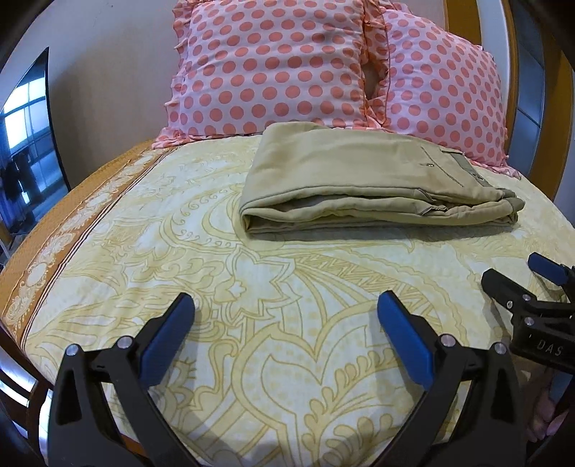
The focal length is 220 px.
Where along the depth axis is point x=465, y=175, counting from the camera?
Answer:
I'd say 0.229 metres.
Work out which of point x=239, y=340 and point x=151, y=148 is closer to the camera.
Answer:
That would be point x=239, y=340.
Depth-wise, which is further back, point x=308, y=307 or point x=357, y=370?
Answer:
I'd go with point x=308, y=307.
